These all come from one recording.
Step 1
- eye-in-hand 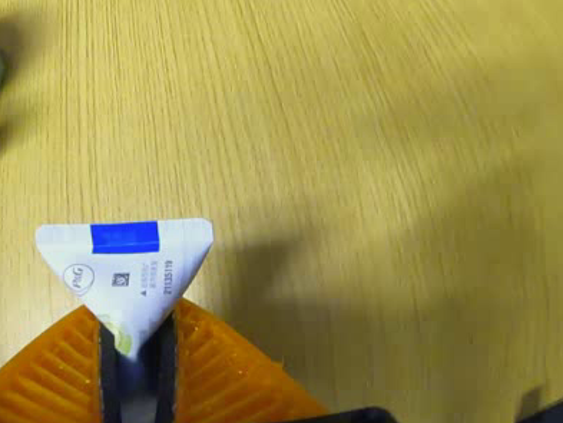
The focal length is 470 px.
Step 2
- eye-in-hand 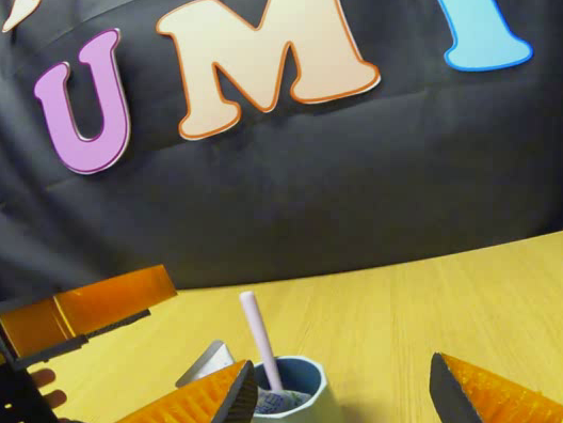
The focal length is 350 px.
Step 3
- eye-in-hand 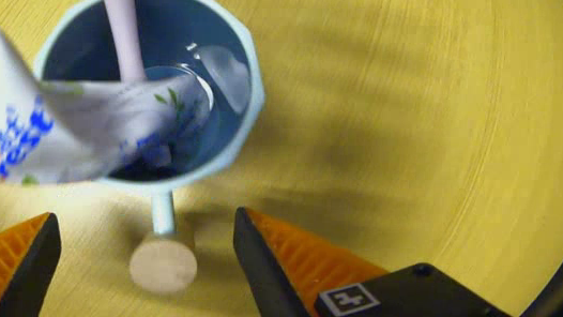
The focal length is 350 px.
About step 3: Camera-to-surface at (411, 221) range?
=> 9.6 inches from the camera.
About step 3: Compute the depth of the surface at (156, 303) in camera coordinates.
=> Estimated at 7.9 inches.
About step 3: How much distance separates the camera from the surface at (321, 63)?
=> Approximately 9.0 inches.
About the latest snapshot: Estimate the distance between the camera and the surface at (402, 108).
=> 9.6 inches from the camera.
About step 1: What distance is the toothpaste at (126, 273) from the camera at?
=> The camera is 4.8 inches from the toothpaste at (126, 273).
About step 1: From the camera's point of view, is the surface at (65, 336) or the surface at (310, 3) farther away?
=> The surface at (310, 3) is further away.
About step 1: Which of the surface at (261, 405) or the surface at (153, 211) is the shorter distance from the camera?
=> Going with the surface at (261, 405).
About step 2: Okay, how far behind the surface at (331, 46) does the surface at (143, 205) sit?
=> About 5.8 inches.
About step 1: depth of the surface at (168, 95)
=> 9.6 inches.
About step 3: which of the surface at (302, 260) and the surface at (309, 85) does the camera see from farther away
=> That's the surface at (309, 85).
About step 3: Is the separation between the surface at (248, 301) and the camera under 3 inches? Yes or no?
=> No
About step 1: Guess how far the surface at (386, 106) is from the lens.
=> About 9.3 inches from the camera.
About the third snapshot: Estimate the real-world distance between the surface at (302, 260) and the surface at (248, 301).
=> Close to 4.6 inches.
